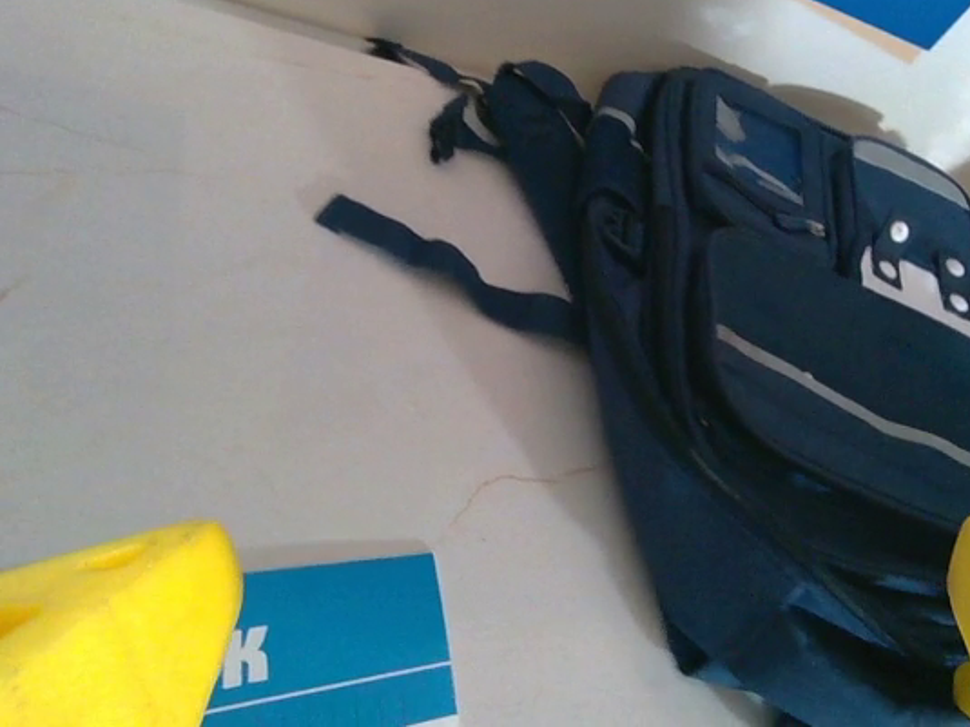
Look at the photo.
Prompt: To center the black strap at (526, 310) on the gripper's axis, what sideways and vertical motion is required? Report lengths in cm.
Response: 3.4 cm to the left, then 10.9 cm down.

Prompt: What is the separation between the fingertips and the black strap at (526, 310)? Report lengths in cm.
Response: 30.4 cm.

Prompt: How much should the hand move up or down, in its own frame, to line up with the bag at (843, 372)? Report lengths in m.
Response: 0.138 m down.

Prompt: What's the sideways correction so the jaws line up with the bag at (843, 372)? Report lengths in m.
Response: 0.141 m to the right.

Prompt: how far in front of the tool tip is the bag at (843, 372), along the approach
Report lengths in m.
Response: 0.265 m.

